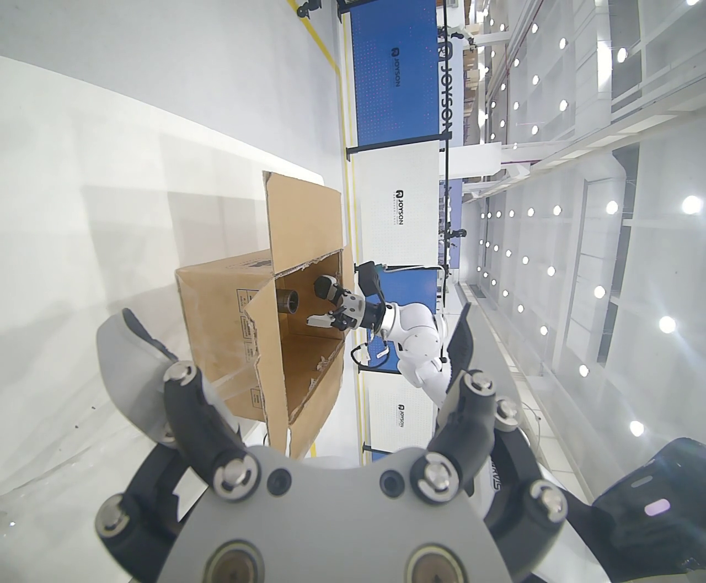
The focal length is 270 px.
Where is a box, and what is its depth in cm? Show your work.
Position in the image: (276, 369)
Endpoints: (247, 418), (277, 174)
Size in pixels = √((277 - 247)² + (418 - 174)²) = 246 px
Physical size ≈ 34.1 cm
Depth = focal length × physical size / size in pixels = 270 × 34.1 / 246 = 37.4 cm
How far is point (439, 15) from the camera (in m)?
2.565
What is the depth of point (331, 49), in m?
2.621
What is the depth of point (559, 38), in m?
4.011
